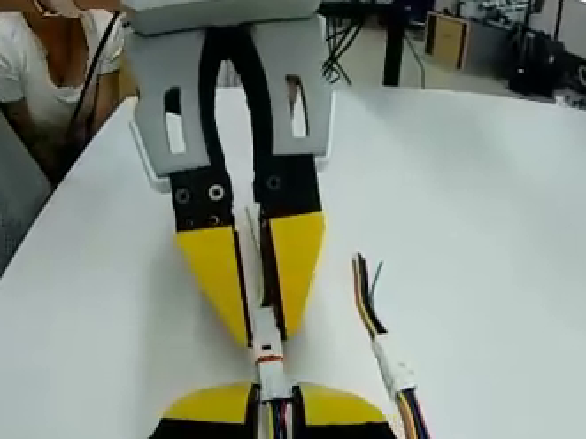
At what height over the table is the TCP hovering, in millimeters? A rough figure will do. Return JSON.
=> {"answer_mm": 37}
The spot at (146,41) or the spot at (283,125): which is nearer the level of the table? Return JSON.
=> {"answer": "spot at (283,125)"}
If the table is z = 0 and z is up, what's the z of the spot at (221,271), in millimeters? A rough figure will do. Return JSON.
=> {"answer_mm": 63}
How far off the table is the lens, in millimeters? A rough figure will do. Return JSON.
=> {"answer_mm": 157}
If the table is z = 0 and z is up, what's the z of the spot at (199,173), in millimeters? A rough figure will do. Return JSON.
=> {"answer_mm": 91}
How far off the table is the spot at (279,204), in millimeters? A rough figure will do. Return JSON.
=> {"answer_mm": 80}
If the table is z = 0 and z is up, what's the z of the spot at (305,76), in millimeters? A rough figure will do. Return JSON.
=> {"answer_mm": 119}
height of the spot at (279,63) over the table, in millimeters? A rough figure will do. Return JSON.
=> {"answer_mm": 125}
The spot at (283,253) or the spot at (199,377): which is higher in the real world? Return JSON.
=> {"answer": "spot at (283,253)"}
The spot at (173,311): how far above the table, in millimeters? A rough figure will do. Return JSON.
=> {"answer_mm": 0}
